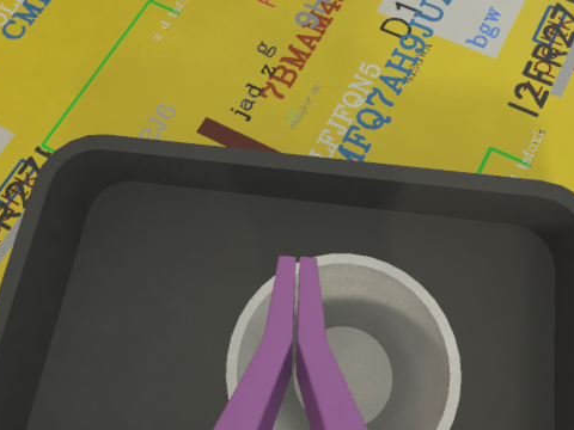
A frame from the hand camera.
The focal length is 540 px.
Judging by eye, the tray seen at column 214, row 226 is 25.2cm from the camera.
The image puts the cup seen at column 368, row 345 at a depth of 22.4cm.
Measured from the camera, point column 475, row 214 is 23.3cm away.
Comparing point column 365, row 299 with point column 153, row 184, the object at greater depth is point column 153, row 184.
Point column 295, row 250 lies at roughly 24.4cm from the camera.
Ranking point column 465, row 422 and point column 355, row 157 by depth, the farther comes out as point column 355, row 157.
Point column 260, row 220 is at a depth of 25.1cm.
